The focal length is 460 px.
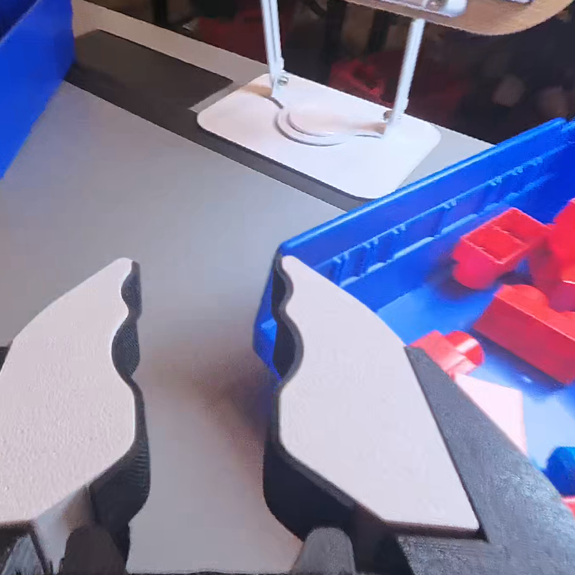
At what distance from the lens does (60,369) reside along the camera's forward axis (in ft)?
0.265

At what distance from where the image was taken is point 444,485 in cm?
7.2

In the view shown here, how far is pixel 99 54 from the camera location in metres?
0.586

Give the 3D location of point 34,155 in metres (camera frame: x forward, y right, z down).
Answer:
(0.426, -0.258, -0.133)

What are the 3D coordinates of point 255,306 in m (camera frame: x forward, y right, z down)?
(0.339, -0.027, 0.015)

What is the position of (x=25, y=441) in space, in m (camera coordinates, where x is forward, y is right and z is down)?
(0.067, -0.042, 0.025)

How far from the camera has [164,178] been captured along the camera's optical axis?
0.427 meters

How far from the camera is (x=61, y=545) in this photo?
0.060m

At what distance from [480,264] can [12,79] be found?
0.426m

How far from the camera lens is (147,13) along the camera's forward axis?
2641 millimetres

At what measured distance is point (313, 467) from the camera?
71 mm

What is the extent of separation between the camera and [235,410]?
0.283 meters

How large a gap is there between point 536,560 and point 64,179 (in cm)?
44.3

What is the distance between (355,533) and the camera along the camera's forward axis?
0.066 meters
